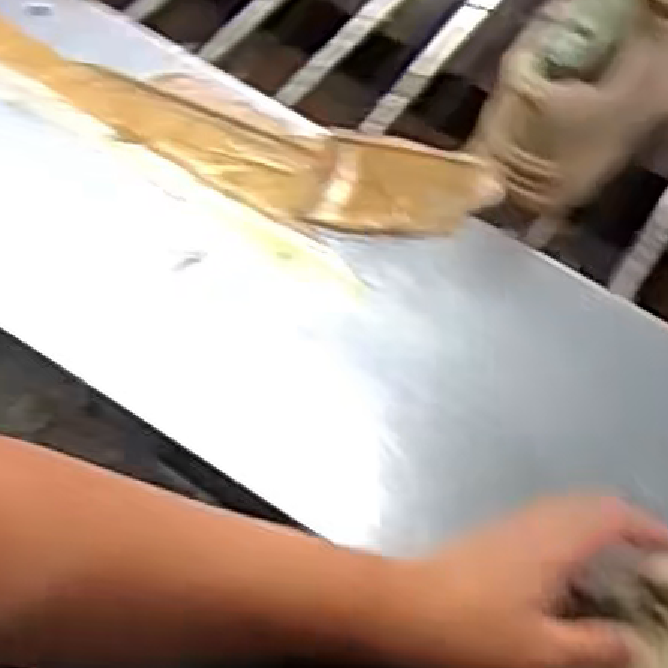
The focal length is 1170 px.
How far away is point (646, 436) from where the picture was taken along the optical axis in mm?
680

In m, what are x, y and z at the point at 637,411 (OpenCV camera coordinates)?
(0.181, 0.046, 0.690)

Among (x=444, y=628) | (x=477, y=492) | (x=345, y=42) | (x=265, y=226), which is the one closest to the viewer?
(x=444, y=628)

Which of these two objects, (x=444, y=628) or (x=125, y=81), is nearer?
(x=444, y=628)

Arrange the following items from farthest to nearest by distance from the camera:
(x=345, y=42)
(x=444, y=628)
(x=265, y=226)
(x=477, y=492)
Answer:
(x=345, y=42) > (x=265, y=226) > (x=477, y=492) > (x=444, y=628)

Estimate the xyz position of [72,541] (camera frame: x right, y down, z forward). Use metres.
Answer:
(-0.113, 0.089, 0.531)

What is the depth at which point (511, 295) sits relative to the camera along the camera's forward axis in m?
0.75

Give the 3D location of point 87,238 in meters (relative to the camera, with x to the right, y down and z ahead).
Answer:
(-0.161, -0.063, 0.778)

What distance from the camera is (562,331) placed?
0.73m

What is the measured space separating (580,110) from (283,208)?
20.9cm

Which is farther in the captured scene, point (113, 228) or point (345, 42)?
point (345, 42)

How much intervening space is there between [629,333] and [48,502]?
0.38 metres

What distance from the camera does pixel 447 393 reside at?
0.71m

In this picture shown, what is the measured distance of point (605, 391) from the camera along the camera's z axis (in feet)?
2.29

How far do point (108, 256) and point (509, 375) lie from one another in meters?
0.27

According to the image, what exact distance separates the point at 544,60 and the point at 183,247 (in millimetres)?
270

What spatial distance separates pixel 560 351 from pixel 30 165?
14.98 inches

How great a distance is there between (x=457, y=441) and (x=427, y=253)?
14.2 centimetres

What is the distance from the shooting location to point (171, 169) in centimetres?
80.2

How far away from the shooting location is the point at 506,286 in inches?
29.78

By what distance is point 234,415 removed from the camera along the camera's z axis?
710mm

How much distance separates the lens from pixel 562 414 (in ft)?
2.28

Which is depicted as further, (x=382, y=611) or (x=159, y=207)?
(x=159, y=207)
